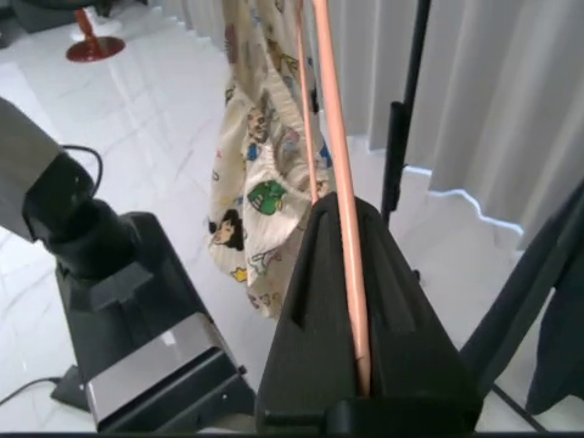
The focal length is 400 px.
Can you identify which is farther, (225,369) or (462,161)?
(462,161)

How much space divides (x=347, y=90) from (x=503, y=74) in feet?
2.316

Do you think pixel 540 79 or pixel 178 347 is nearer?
pixel 178 347

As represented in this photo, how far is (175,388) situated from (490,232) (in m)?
1.357

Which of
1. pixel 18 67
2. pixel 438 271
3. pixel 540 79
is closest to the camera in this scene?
pixel 540 79

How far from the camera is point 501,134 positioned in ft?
4.275

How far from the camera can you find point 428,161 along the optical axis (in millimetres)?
1635

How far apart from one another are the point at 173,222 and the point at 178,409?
1261 millimetres

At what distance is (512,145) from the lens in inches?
50.11

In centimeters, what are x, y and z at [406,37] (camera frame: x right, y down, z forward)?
(42.3, -66.9, 141.4)

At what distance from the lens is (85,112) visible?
2219mm

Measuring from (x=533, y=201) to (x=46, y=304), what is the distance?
5.518ft

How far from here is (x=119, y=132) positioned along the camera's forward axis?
2069 mm

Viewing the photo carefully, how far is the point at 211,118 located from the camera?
6.909ft

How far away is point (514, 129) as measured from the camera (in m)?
1.243

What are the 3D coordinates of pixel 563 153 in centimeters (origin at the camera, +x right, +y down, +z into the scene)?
(81.8, -19.6, 113.1)

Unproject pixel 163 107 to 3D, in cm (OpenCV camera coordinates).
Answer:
(-71.2, -62.2, 221.0)

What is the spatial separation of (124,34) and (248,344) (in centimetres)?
267.2

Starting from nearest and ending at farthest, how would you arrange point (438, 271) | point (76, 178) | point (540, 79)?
point (76, 178), point (540, 79), point (438, 271)

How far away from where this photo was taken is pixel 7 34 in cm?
307.5

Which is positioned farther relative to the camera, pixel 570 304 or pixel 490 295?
pixel 490 295

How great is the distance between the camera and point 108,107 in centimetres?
223.8

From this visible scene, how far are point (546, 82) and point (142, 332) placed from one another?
4.026ft
